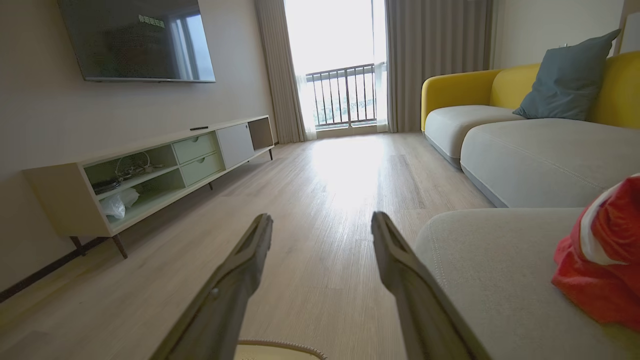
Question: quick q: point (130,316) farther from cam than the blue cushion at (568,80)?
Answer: no

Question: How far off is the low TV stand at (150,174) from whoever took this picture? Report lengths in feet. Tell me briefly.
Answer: That's 4.4 ft.

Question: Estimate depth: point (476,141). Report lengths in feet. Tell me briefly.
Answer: It's about 4.2 ft away.

